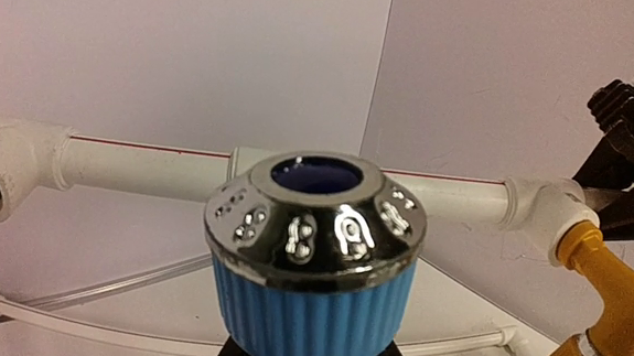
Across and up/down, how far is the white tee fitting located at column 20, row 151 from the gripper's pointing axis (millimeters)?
left by 132 mm, up by 22 mm
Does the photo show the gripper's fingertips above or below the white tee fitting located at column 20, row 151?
below
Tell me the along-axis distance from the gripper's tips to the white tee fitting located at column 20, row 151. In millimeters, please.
54 mm
